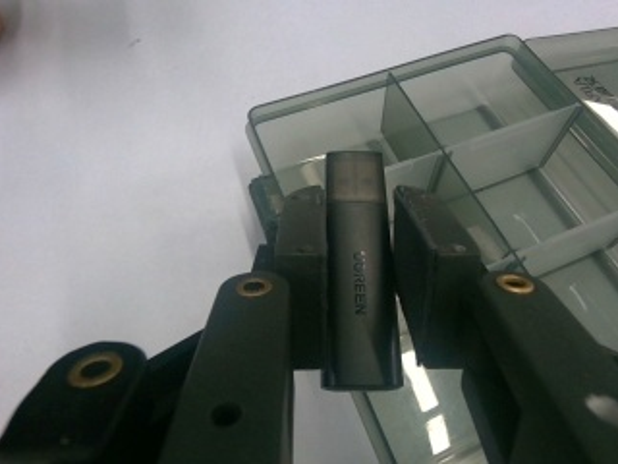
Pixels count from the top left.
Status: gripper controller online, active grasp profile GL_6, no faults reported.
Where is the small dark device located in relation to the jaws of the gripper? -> The small dark device is between the two jaws of the gripper.
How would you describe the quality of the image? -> The image is somewhat soft and grainy, with bright reflections on the translucent plastic.
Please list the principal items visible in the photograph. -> Gripper, small dark device, translucent compartment box, white surface
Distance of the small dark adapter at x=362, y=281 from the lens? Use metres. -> Its depth is about 0.097 meters.
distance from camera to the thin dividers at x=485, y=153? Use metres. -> The camera is 0.167 meters from the thin dividers at x=485, y=153.
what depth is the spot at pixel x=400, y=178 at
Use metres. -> I'd estimate 0.160 meters.
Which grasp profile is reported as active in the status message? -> GL_6
